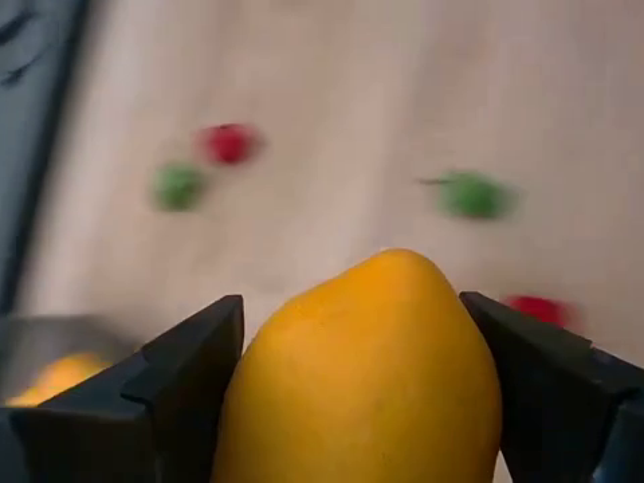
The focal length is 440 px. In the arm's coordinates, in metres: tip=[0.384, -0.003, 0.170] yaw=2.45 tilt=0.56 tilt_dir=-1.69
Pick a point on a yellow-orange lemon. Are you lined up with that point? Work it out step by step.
Yellow-orange lemon: pixel (366, 369)
Going straight down, the gripper lands at: (349, 322)
Error right in the picture ≈ 0.012 m
Error up in the picture ≈ -0.006 m
Picture right, in the arm's axes = (cos(yaw), sin(yaw)) = (cos(2.45), sin(2.45)) = (-0.770, 0.638)
Picture up, in the arm's axes = (-sin(yaw), cos(yaw)) = (-0.638, -0.770)
Move = error right × picture right + error up × picture up = 0.012 × (-0.770, 0.638) + (-0.006) × (-0.638, -0.770) = (-0.005, 0.012) m
Goal = tip + move = (0.384, -0.003) + (-0.005, 0.012) = (0.379, 0.009) m
Length of the move = √((-0.005)² + 0.012²) = 0.013 m
Lined up (within 0.02 m)? 0.013 < 0.02, so yes
